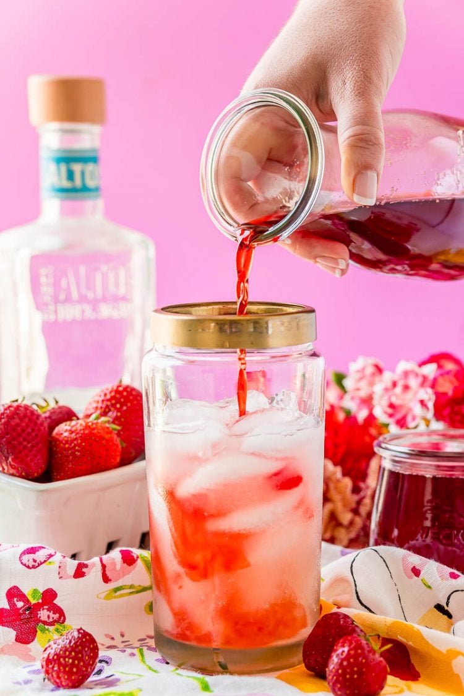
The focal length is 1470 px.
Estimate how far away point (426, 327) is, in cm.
132.5
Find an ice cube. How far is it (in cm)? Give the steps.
Pixel: (230, 484)
Edge pixels: (177, 497), (280, 471)
Span in the image = √((280 - 177)² + (497 - 471)²) = 106 px
True span ≈ 4.5 cm
Depth = focal length × true span / span in the image = 1470 × 4.5 / 106 = 62.4 cm
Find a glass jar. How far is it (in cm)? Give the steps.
Pixel: (234, 485)
Edge pixels: (234, 305), (234, 672)
Span in the image = 672 - 305 = 367 px
True span ≈ 15.9 cm
Depth = focal length × true span / span in the image = 1470 × 15.9 / 367 = 63.7 cm
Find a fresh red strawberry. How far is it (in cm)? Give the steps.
Pixel: (122, 416)
Edge pixels: (108, 387), (139, 456)
Span in the image = √((139 - 108)² + (456 - 387)²) = 76 px
True span ≈ 4.1 cm
Depth = focal length × true span / span in the image = 1470 × 4.1 / 76 = 79.3 cm
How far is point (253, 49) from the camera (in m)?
1.32
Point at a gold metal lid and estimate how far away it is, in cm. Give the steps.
Pixel: (232, 326)
Edge pixels: (151, 326), (314, 324)
Span in the image = √((314 - 151)² + (326 - 324)²) = 163 px
True span ≈ 6.9 cm
Depth = focal length × true span / span in the image = 1470 × 6.9 / 163 = 62.2 cm
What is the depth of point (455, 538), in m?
0.73
